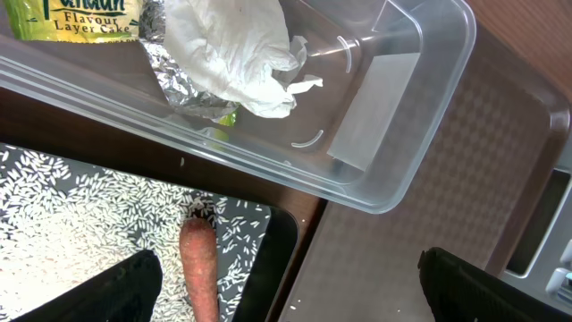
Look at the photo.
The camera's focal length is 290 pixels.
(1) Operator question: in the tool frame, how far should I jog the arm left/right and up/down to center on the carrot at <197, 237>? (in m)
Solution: left by 0.065 meters; down by 0.070 meters
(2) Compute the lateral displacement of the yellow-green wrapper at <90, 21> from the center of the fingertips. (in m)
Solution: left by 0.118 meters
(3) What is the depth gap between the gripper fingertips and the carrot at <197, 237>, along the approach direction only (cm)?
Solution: approximately 9.4 centimeters
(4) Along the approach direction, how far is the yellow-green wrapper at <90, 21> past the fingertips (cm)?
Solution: approximately 12.1 centimeters
